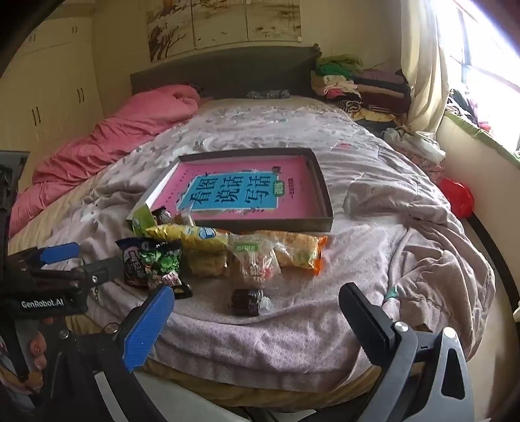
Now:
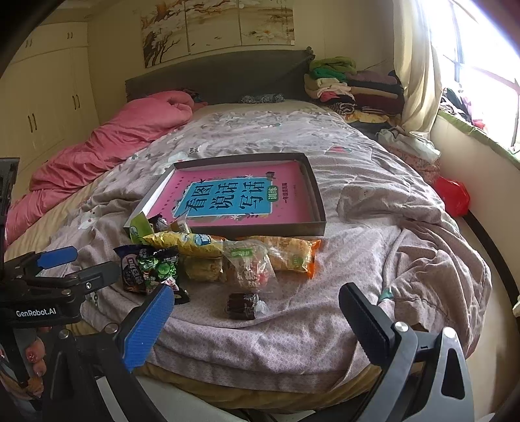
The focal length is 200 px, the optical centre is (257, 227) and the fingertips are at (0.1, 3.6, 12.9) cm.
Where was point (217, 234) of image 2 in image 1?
[222, 227]
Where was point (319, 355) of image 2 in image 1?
[324, 354]
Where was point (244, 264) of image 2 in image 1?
[250, 259]
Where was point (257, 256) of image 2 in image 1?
[263, 250]
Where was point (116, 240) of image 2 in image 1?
[118, 232]
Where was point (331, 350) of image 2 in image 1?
[335, 349]
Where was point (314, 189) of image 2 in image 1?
[321, 185]
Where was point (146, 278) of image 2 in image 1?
[148, 271]
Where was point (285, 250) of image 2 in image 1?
[291, 245]
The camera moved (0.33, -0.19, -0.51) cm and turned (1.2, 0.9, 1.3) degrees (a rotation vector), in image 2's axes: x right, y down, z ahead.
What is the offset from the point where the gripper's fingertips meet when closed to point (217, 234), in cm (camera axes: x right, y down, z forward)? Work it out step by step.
In image 1: (222, 227)
Lens distortion: small
Corrected for the turn = (222, 227) rotated by (-1.2, -0.9, -1.3) degrees = (219, 232)
Shift in x = 219 - 217 = 2 px, too small to triangulate
Estimated depth ~ 25.5 cm
Right of the camera = (x - centre x) * depth / focal length = (217 - 257) * 25.5 / 200 = -5.1 cm
Down from the camera = (y - centre y) * depth / focal length = (234 - 227) * 25.5 / 200 = 0.9 cm
From the fingertips = (right, down, depth) - fingertips = (-5.1, 0.9, 25.5) - (0.1, 3.6, 12.9) = (-5.2, -2.7, 12.6) cm
Between the fingers? no
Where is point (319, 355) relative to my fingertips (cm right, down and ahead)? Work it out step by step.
In image 1: (324, 354)
Lens distortion: too large to triangulate
Estimated depth ~ 15.0 cm
Right of the camera ~ 5.7 cm
Down from the camera ~ 11.8 cm
From the fingertips = (right, down, depth) - fingertips = (5.7, 11.8, 15.0) - (0.1, 3.6, 12.9) = (5.6, 8.2, 2.1) cm
Between the fingers? no
